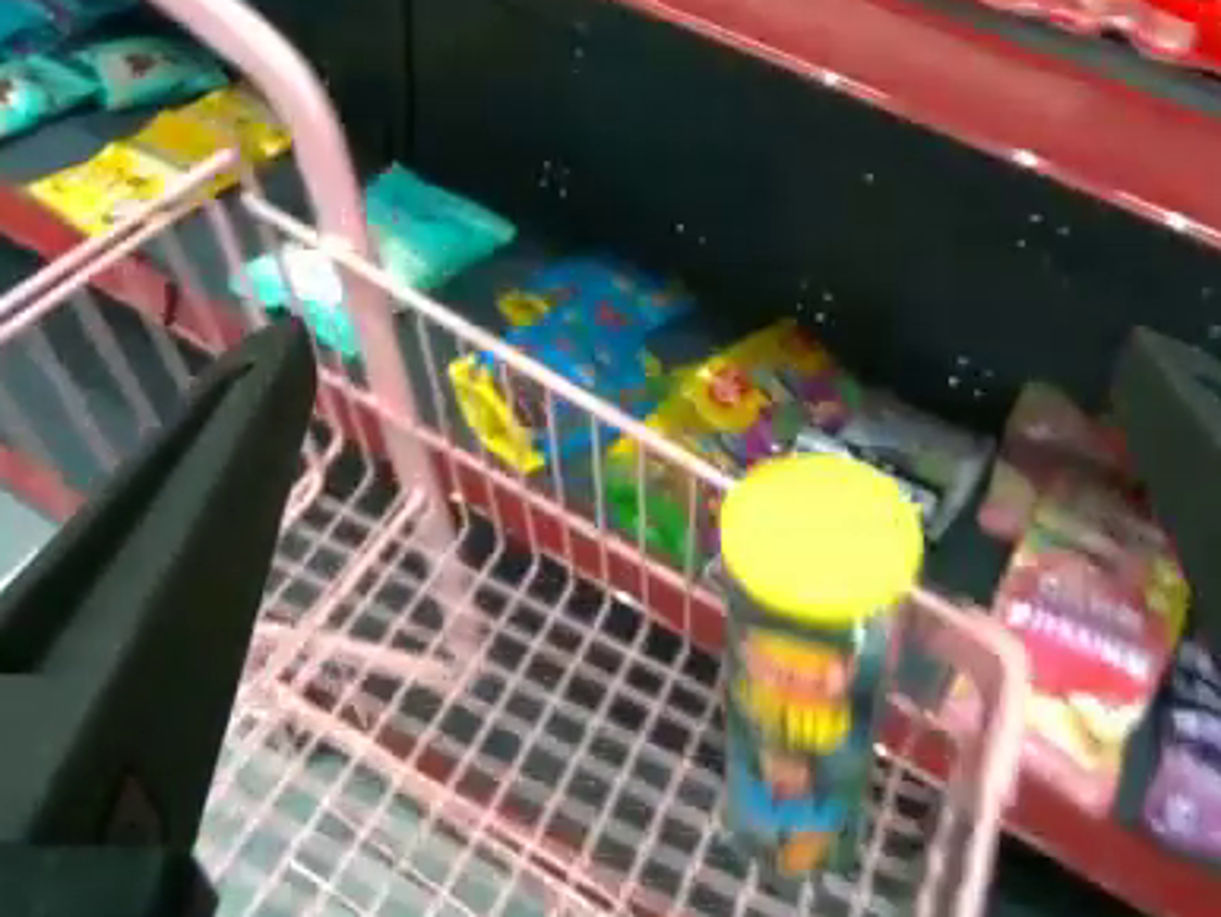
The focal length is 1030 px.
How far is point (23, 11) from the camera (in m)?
1.059
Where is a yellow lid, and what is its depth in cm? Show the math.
Position in the image: (824, 542)
Opposite edges: (722, 540), (922, 540)
Size in pixels = 922 - 722 = 200 px
True size ≈ 6.8 cm
Distance from the camera = focal length · true size / size in pixels = 1030 · 6.8 / 200 = 35.0 cm
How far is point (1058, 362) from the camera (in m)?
0.800
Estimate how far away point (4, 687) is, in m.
0.077
